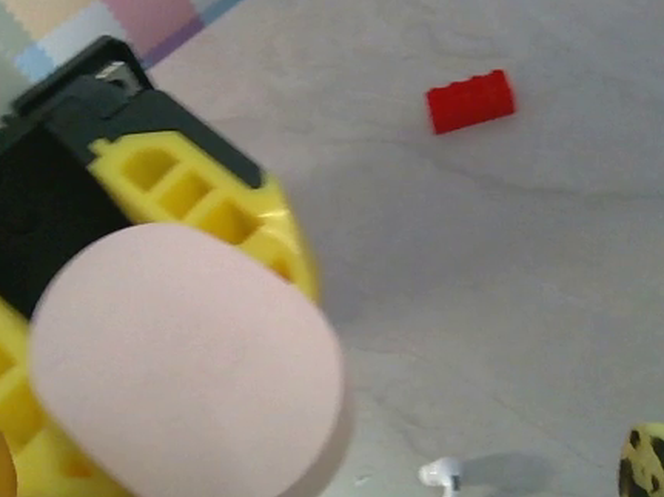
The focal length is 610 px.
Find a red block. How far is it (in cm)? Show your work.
Location: (461, 105)
Edge pixels: (430, 112), (510, 90)
Apparent span = sqrt((510 - 430)**2 + (112 - 90)**2) = 83 px
True span ~ 6.1 cm
Depth = focal length * true span / apparent span = 610 * 6.1 / 83 = 44.8 cm
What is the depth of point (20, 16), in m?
0.641
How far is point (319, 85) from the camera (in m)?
0.568
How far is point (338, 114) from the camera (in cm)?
53.4
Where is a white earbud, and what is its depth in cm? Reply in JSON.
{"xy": [444, 474], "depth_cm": 32.3}
